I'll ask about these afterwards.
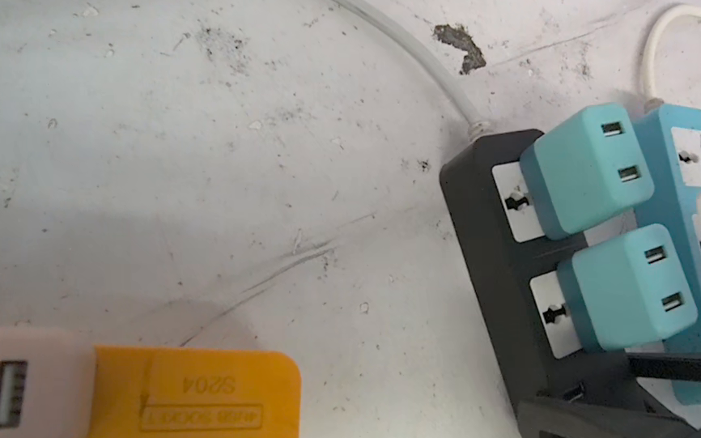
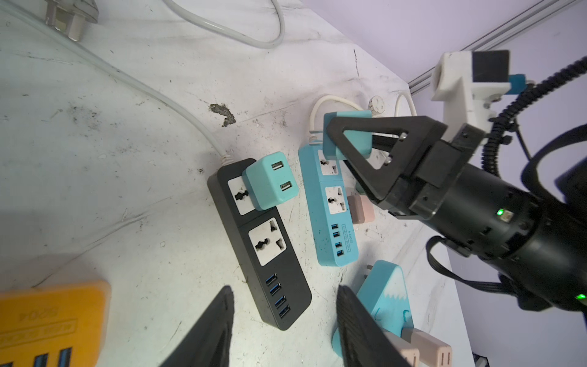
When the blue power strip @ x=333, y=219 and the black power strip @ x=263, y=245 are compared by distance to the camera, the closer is the black power strip.
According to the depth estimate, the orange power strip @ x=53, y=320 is 0.12 metres from the camera.
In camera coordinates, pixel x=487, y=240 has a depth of 0.14 metres.
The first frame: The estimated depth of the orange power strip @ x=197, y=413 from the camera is 0.17 metres.
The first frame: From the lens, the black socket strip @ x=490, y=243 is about 0.23 metres away.
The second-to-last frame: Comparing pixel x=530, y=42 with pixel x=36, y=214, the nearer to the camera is pixel x=36, y=214.
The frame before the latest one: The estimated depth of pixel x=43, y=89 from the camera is 0.22 metres.
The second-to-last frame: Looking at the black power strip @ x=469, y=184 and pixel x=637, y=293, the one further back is the black power strip @ x=469, y=184.
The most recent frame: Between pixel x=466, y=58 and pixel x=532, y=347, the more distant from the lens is pixel x=532, y=347.
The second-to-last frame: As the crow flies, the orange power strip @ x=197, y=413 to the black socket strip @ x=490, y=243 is 0.13 metres.
